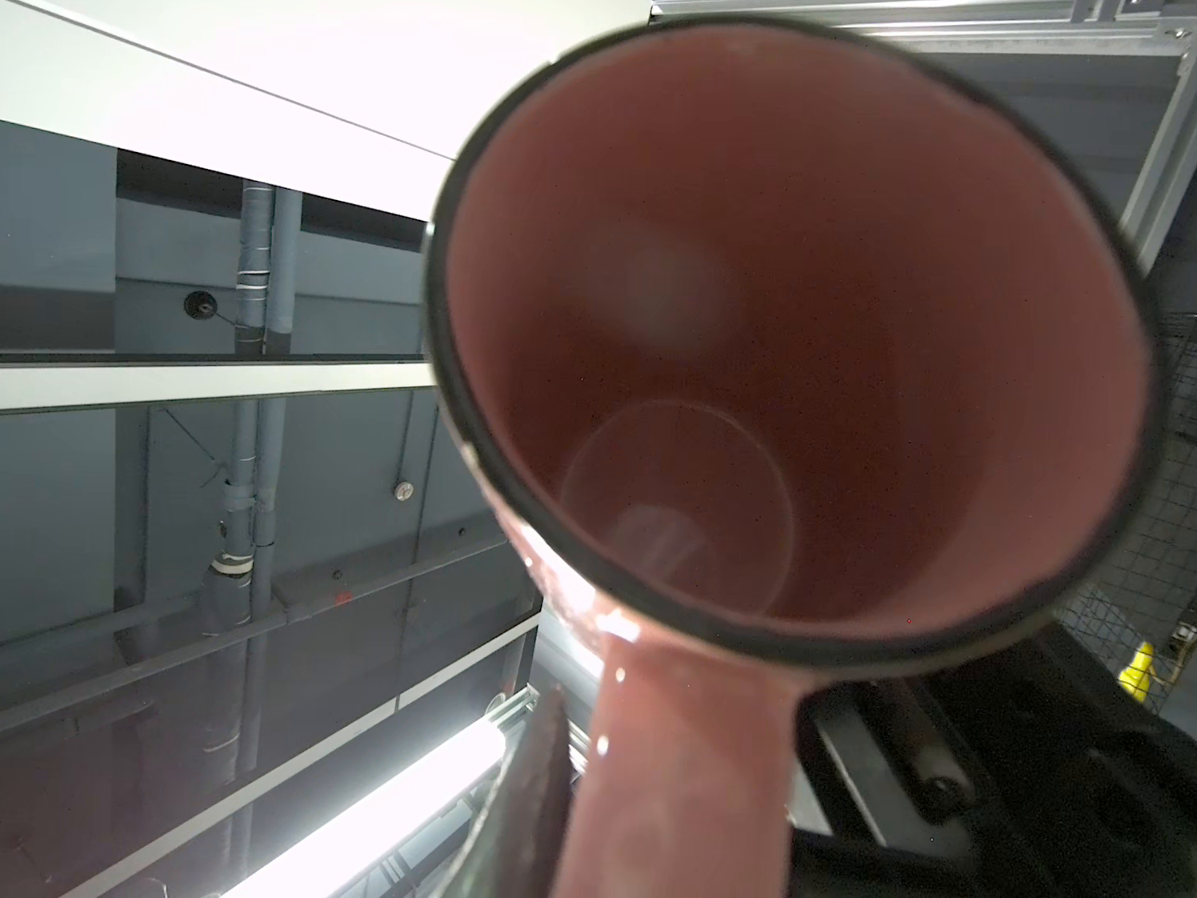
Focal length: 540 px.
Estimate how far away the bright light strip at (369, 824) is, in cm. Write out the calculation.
Physical size ≈ 7.0 cm
Edge pixels: (355, 803), (388, 851)
Size in the image = sqrt((388 - 355)^2 + (851 - 803)^2) = 58 px
Distance from the camera = focal length * physical size / size in the image = 540 * 7.0 / 58 = 65.2 cm
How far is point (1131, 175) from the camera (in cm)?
48.0
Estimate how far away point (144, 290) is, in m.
1.64
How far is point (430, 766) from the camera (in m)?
0.77
